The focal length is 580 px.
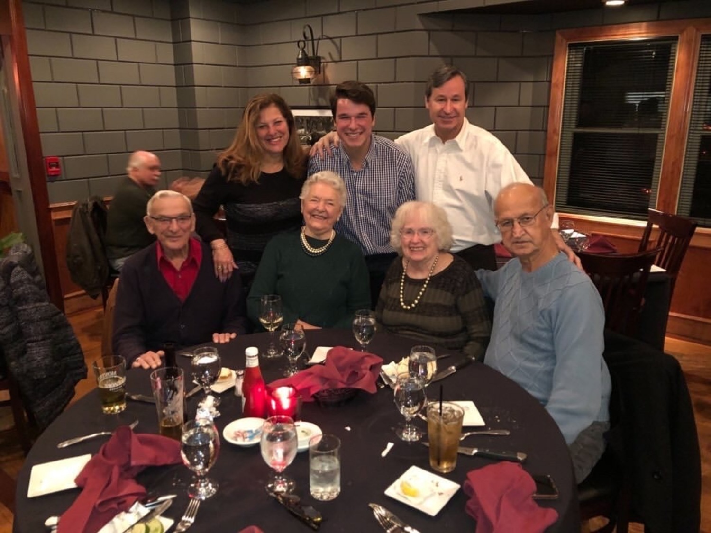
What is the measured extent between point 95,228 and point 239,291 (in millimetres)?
2124

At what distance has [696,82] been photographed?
3977 mm

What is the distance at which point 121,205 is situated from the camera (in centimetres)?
388

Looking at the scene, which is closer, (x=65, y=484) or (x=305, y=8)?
(x=65, y=484)

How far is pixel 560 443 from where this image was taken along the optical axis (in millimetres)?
1340

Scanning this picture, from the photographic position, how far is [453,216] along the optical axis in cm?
266

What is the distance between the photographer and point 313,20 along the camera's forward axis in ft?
15.9

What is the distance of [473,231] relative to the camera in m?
2.65

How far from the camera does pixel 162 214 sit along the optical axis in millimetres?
2197

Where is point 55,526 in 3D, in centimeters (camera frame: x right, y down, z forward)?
(-55, 48, 108)

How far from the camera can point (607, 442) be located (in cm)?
166

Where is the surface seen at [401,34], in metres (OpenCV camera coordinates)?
(0.34, -1.72, 4.33)

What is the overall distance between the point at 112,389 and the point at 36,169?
3213 mm

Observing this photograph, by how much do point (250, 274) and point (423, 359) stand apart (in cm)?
131

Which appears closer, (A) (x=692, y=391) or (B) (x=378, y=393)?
(B) (x=378, y=393)

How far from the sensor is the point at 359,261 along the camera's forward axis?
238 centimetres

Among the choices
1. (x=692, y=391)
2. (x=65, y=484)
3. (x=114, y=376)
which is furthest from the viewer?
(x=692, y=391)

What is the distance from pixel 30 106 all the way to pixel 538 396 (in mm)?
3857

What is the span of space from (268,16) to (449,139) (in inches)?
128

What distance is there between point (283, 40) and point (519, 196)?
393cm

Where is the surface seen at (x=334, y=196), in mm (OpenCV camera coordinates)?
(-82, -277, 2320)

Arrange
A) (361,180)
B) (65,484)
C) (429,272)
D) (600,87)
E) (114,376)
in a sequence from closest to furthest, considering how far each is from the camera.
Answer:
1. (65,484)
2. (114,376)
3. (429,272)
4. (361,180)
5. (600,87)

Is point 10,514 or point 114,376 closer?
point 114,376
